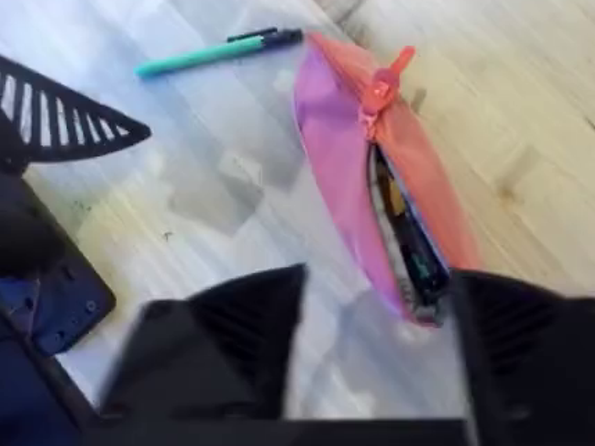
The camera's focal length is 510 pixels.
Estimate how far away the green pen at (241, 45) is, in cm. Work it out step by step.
Physical span: about 14.5 cm
Edges: (134, 70), (302, 31)
Span in pixels = sqrt((302 - 134)^2 + (70 - 31)^2) = 172 px
Distance from the camera = focal length * physical span / span in pixels = 510 * 14.5 / 172 = 43.0 cm
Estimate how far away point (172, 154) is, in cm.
42.5
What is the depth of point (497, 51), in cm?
40.4
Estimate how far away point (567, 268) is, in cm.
38.5
